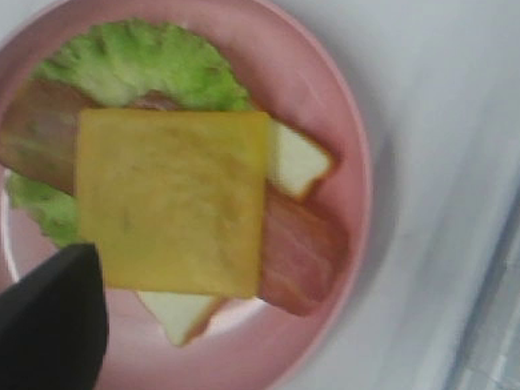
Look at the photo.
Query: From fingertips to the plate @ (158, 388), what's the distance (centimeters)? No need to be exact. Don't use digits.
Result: Twenty-two centimetres.
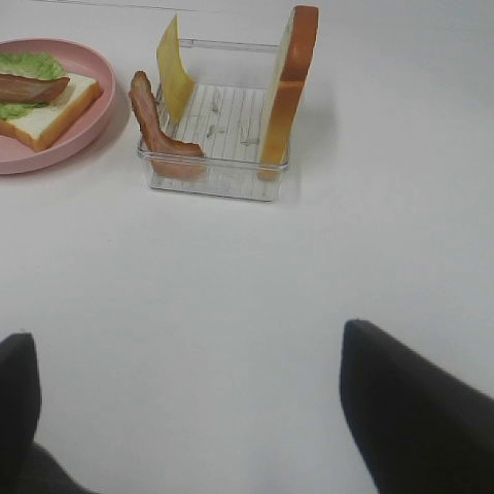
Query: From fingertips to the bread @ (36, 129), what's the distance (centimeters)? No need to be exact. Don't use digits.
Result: Forty-three centimetres.
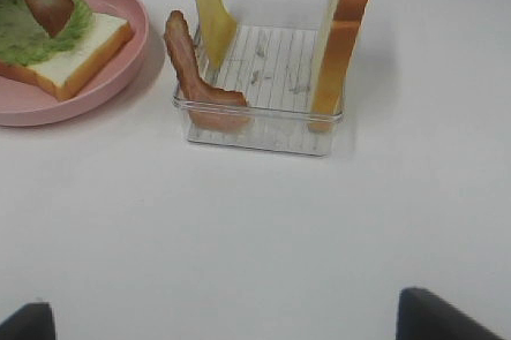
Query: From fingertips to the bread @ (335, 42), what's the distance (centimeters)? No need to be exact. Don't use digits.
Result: Thirty-four centimetres.
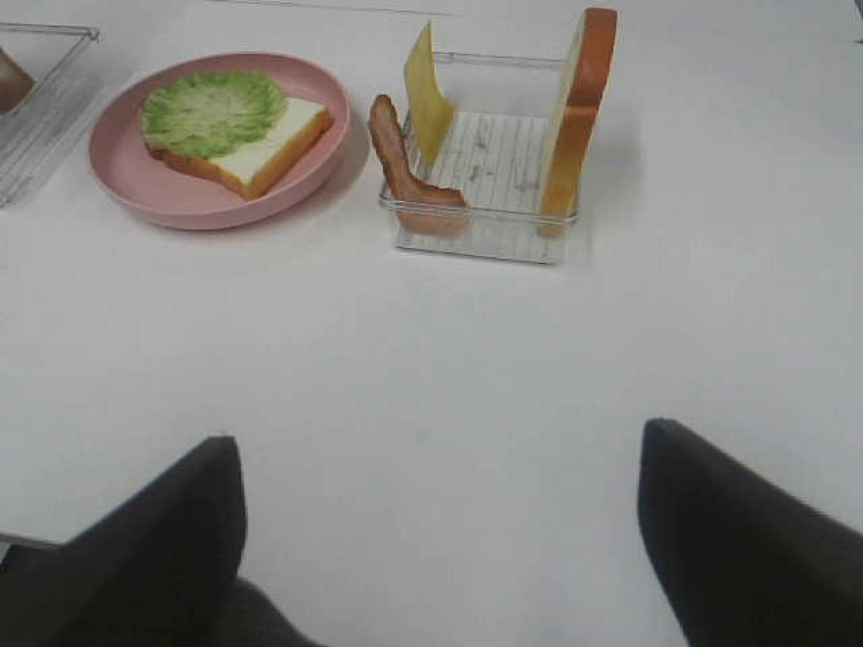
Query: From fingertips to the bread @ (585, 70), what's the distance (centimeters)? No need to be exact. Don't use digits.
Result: Thirty-four centimetres.
